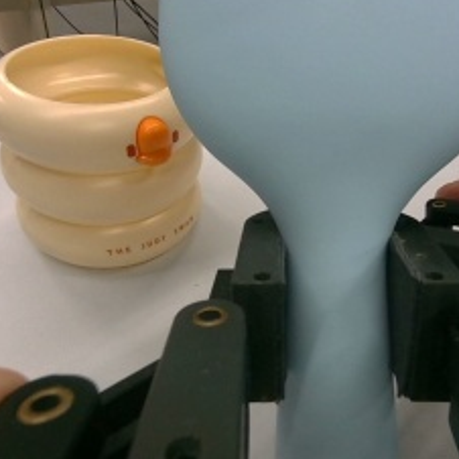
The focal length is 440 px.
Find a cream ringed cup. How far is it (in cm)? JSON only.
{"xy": [90, 163], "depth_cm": 19.4}
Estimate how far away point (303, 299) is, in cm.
9.2
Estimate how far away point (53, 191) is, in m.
0.207
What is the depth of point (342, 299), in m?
0.091
